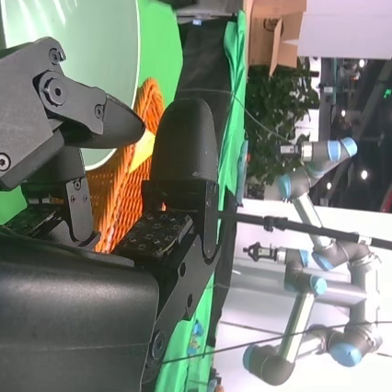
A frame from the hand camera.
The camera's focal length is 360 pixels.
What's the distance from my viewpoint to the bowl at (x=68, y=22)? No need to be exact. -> Seen from the camera, the bowl at (x=68, y=22) lies at a depth of 12 inches.
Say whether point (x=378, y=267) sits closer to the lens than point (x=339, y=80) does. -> Yes.
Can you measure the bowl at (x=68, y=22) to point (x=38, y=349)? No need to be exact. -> Measured in 3D, the distance from the bowl at (x=68, y=22) to point (x=38, y=349) is 12 inches.
